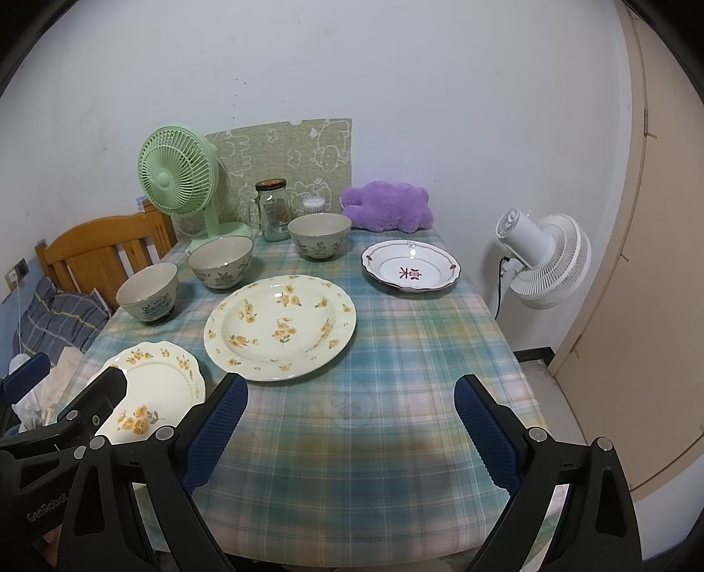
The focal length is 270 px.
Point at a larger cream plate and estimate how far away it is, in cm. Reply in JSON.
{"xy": [282, 326], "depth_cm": 37.4}
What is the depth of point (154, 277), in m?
0.403
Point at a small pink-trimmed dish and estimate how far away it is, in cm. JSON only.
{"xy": [407, 265], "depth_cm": 50.5}
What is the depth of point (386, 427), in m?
0.257
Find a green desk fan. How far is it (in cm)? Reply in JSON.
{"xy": [177, 167], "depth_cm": 40.3}
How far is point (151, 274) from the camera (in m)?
0.401
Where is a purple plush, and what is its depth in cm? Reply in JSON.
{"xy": [377, 207], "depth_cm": 61.9}
